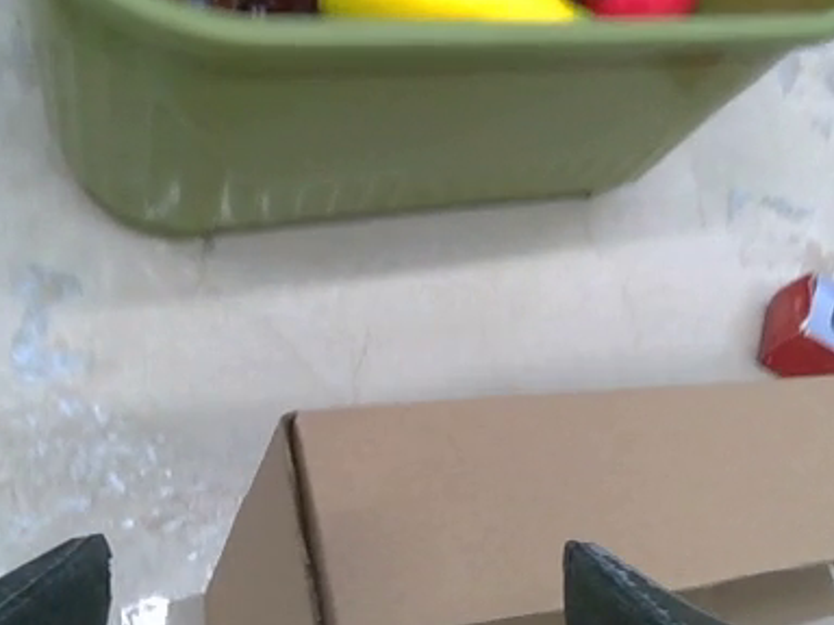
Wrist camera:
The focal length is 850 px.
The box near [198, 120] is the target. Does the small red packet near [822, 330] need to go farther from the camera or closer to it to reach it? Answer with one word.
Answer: Closer
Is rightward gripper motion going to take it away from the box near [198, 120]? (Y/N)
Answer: Y
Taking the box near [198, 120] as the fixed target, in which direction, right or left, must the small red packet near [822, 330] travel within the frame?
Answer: Left
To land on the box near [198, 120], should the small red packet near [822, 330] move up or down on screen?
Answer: Up
